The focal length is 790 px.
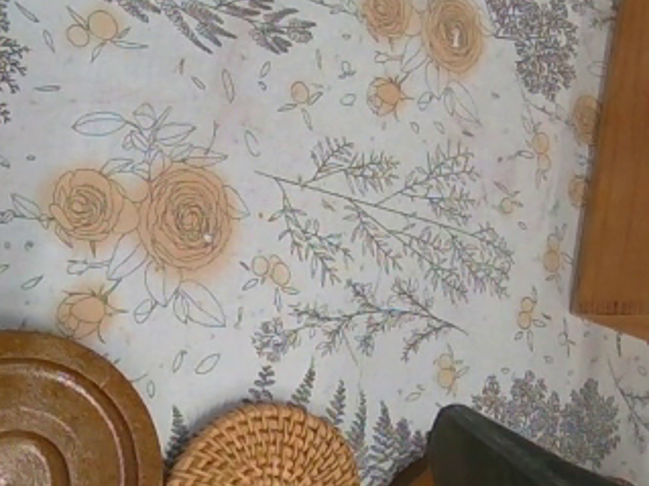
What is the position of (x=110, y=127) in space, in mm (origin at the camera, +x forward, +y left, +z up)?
(289, 79, 43)

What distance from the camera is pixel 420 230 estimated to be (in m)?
0.378

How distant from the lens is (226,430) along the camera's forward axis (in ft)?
0.983

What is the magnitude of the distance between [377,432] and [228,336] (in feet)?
0.291

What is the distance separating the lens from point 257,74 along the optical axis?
0.329 meters

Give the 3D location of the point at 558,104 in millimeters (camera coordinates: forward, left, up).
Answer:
(442, -120, 71)

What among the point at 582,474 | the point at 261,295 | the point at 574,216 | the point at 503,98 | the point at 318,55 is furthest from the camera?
the point at 574,216

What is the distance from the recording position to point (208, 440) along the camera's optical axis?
295 mm

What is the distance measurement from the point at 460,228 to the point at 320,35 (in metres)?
0.114

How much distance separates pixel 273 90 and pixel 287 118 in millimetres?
13

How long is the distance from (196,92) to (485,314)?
0.182 m

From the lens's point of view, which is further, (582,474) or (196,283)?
(196,283)

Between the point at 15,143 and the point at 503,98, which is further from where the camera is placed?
the point at 503,98

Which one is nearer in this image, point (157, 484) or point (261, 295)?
point (157, 484)

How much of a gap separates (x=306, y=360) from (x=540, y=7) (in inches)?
9.07

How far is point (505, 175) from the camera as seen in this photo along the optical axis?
414mm

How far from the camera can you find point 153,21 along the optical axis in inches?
11.90

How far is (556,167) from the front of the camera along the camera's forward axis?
17.26 inches

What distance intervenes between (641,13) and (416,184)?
178 millimetres

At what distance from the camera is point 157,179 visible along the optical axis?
0.978 ft

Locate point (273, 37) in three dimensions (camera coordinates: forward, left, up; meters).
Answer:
(0.335, 0.022, 0.084)

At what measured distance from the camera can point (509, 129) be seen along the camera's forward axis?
1.372 feet

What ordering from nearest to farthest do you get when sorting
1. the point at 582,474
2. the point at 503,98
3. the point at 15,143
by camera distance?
the point at 582,474
the point at 15,143
the point at 503,98
